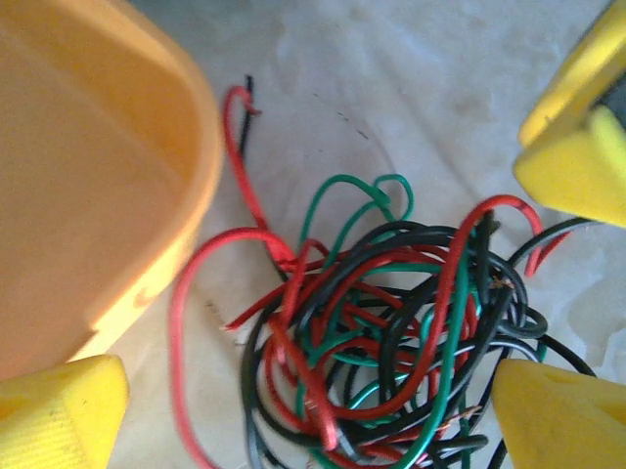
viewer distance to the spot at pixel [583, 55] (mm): 117
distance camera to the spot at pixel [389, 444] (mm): 120
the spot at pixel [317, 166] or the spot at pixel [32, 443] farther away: spot at pixel [317, 166]
